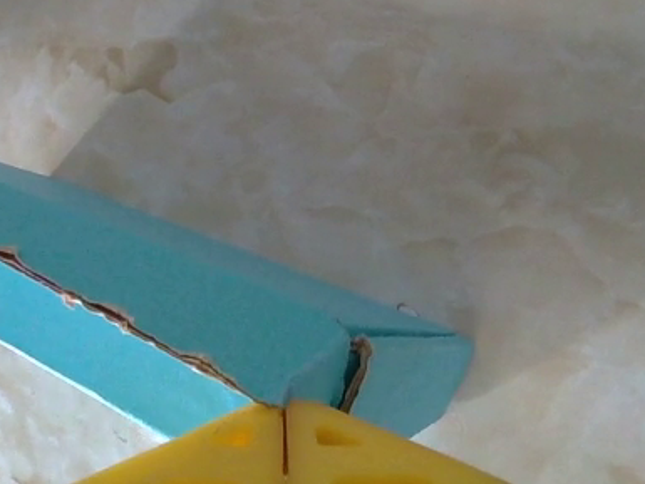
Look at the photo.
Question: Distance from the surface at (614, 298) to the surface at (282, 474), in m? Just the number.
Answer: 0.170

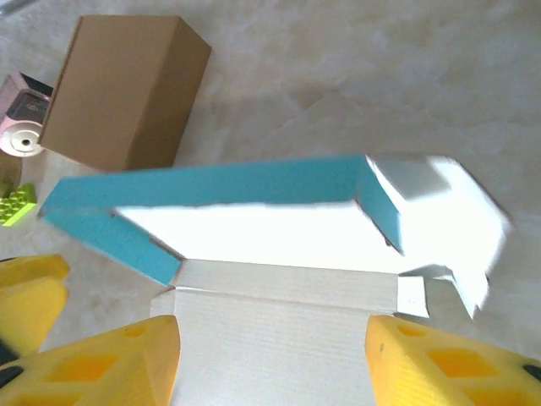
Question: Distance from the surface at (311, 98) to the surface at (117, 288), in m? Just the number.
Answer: 0.269

